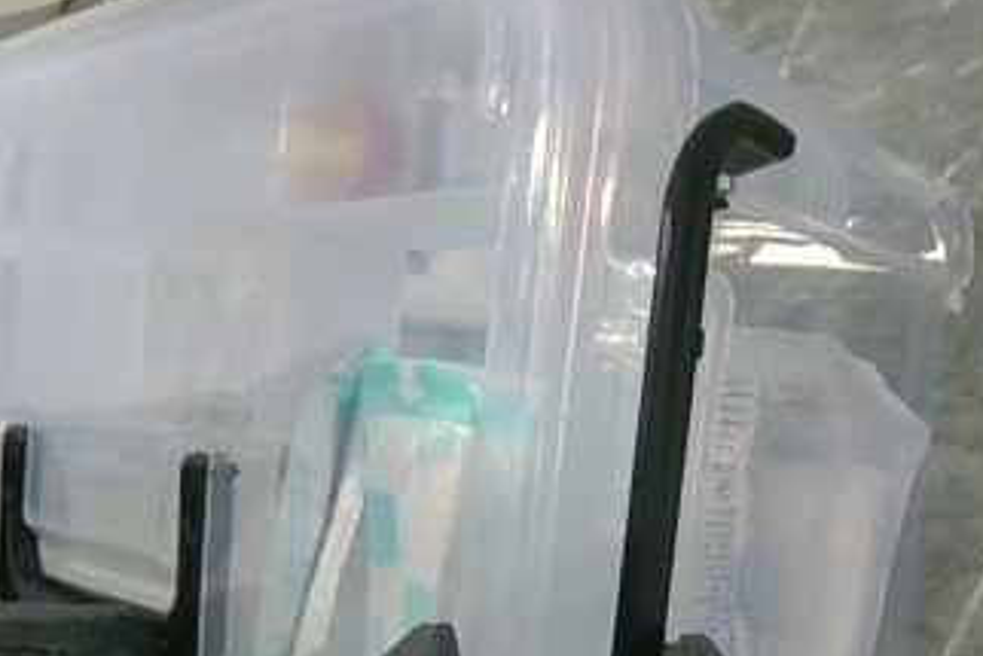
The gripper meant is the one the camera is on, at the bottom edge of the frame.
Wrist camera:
The gap between the jaw tips and the thin black handle at pixel (737, 138) is about 6.5 centimeters.
